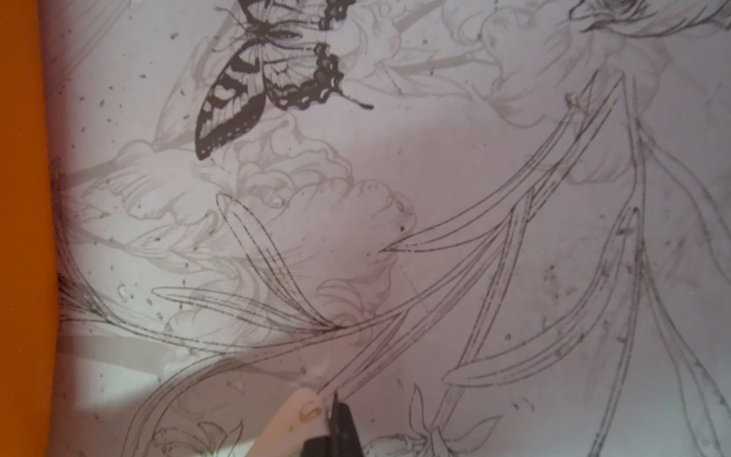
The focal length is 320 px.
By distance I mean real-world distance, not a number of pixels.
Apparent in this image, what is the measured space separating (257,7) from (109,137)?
0.242 feet

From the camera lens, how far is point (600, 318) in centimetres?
11.2

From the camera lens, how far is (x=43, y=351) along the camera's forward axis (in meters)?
0.105

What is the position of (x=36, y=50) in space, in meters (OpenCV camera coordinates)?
(-0.127, -0.064, 0.114)

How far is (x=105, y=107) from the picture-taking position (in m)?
0.119

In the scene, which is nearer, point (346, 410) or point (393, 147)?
point (346, 410)

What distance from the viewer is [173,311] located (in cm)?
11.3

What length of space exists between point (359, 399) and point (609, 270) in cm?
9.0

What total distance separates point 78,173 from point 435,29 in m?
0.144

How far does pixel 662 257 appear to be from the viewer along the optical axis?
113 millimetres

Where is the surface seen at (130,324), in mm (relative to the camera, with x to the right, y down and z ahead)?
(-89, 34, 112)

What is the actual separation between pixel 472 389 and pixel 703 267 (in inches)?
3.09

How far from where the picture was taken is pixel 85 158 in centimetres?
11.7

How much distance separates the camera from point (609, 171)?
0.377ft

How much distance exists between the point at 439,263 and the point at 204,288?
84 mm

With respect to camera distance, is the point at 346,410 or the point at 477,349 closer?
the point at 346,410

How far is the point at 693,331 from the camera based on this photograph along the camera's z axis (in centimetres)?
11.1

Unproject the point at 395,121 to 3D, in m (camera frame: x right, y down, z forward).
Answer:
(0.010, -0.035, 0.117)

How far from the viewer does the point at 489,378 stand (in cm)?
11.1

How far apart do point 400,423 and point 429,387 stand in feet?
0.049
